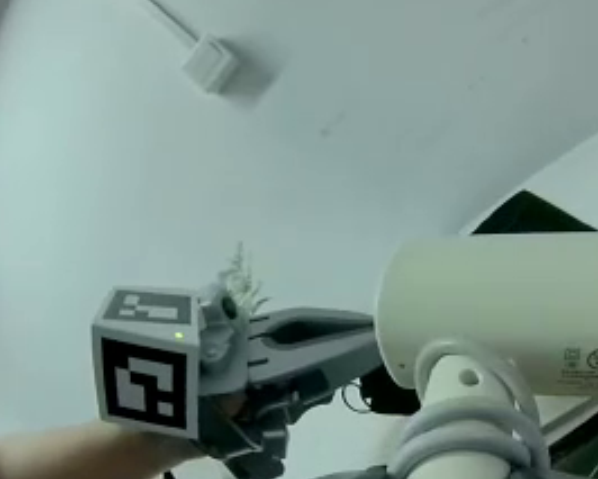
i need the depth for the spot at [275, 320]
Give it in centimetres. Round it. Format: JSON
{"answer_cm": 28}
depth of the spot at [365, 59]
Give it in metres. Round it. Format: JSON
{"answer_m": 0.62}
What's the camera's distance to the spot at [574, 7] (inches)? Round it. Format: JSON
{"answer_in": 18}
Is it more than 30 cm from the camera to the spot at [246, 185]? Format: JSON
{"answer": true}
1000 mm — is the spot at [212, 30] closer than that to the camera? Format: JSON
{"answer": true}
